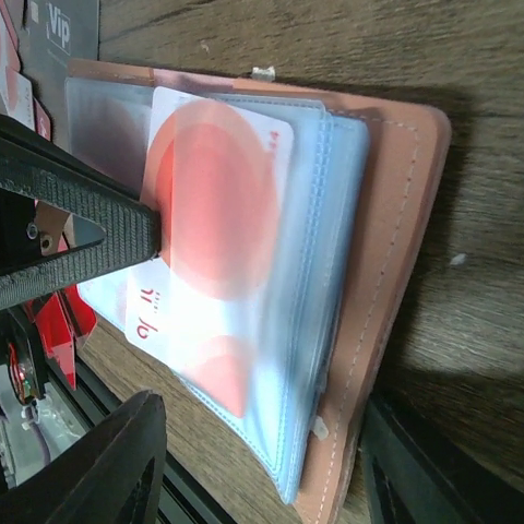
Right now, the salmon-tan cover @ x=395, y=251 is 0.05 m from the gripper tips.
